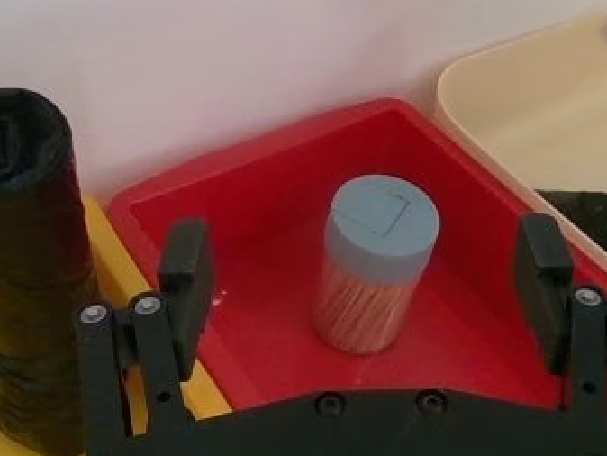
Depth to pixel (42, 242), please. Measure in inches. Approximately 8.5 inches
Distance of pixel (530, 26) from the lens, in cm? Approximately 46.7 centimeters
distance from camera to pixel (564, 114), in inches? Approximately 21.3 inches
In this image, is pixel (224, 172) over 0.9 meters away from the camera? No
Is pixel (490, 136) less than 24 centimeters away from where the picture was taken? No
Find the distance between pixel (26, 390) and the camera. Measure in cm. Approximately 27.0 centimeters
